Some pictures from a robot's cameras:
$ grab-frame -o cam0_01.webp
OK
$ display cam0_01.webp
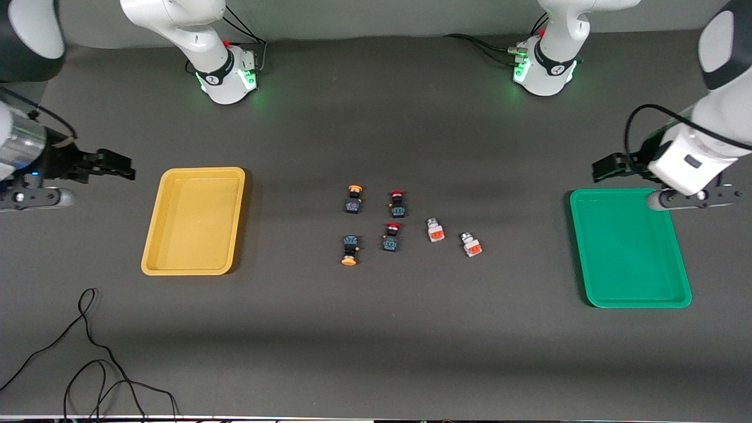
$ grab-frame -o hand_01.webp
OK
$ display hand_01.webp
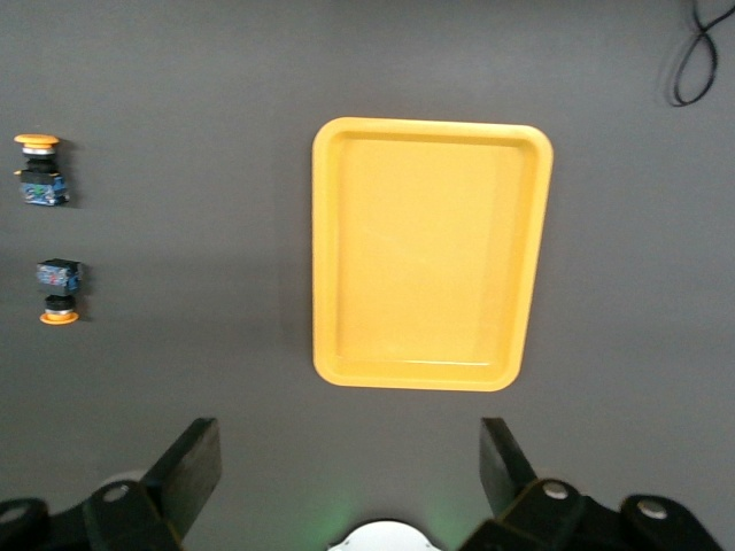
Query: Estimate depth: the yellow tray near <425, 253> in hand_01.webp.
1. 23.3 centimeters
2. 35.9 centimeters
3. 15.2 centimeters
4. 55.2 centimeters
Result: 4.
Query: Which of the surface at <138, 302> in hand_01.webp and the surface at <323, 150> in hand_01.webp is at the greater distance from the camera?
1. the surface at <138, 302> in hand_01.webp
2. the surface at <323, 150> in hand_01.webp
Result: 1.
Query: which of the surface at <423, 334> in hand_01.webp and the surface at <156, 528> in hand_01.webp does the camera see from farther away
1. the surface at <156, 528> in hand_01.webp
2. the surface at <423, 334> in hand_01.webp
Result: 2.
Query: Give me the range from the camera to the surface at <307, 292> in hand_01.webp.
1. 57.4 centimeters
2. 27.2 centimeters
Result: 1.
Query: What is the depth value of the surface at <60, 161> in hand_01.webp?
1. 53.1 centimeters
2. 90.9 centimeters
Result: 1.
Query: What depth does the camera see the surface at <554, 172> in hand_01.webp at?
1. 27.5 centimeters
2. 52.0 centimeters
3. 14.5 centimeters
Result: 2.
